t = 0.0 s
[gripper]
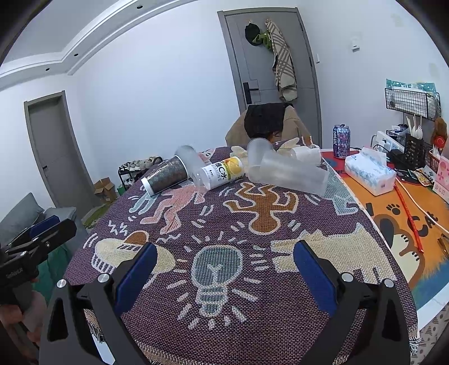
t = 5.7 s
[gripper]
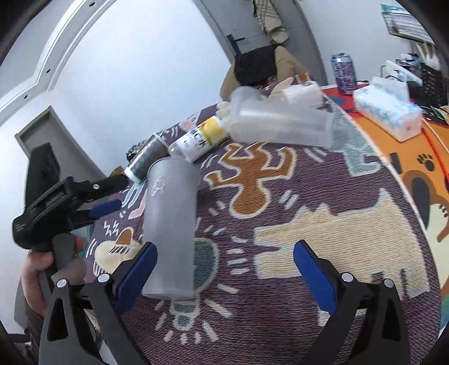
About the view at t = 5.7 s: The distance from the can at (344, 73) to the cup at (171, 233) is 0.512 m.
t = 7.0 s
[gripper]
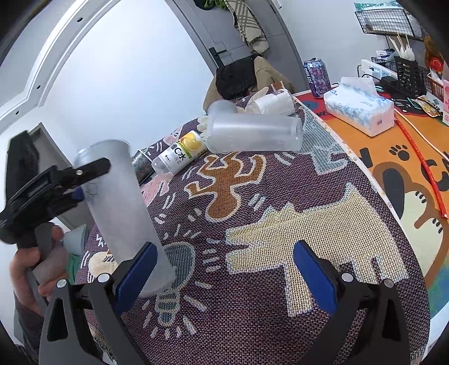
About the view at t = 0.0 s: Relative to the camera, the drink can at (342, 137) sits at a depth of 0.452 m.
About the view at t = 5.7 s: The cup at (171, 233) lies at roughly 0.182 m from the camera.
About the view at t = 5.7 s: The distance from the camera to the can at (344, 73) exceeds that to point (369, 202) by 0.133 m.
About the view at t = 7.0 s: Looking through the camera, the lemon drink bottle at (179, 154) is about 0.378 m away.
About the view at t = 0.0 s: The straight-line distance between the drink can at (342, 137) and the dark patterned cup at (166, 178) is 0.581 m.
